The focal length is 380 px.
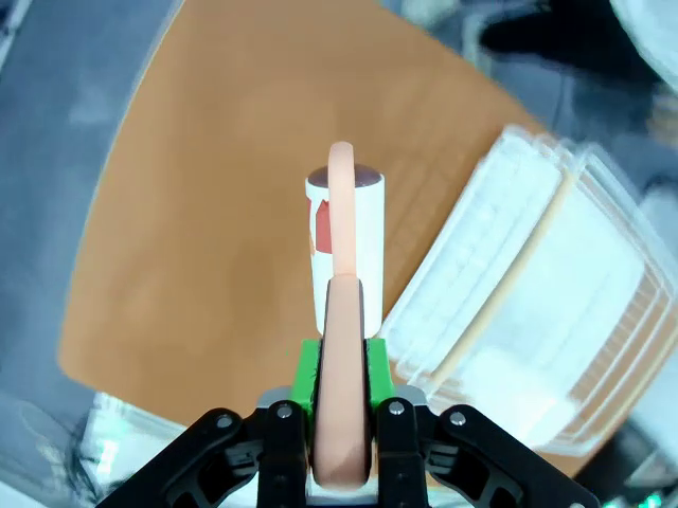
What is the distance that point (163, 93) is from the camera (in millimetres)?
345

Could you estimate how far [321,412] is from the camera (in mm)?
110

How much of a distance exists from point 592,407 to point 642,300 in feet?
0.864

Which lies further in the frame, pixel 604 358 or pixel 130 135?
pixel 604 358

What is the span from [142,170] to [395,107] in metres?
0.282

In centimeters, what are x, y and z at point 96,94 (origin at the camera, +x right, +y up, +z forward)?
(-76.1, 52.3, 96.5)

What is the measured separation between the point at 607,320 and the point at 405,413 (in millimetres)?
666

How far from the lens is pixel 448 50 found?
376mm

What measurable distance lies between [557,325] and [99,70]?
4.496 feet

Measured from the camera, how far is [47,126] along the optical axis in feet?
3.136

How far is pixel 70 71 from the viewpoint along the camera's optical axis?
91.5 cm

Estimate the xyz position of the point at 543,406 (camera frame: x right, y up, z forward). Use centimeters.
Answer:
(24.1, -17.1, 38.2)

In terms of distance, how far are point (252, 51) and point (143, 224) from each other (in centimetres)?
22.1

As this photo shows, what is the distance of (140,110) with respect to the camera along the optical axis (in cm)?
34.7

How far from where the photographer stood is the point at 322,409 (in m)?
0.111

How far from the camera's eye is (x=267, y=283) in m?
0.439

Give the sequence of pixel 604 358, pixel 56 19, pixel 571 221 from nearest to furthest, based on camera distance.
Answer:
1. pixel 571 221
2. pixel 604 358
3. pixel 56 19

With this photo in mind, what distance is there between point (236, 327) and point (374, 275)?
0.309 meters

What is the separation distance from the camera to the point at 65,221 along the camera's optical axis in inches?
42.27

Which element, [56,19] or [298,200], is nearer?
[298,200]

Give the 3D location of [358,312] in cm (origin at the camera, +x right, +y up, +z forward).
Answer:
(0.8, -2.0, 14.8)

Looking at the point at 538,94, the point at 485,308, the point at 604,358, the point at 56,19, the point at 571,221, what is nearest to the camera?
the point at 485,308

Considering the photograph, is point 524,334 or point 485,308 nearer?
point 485,308
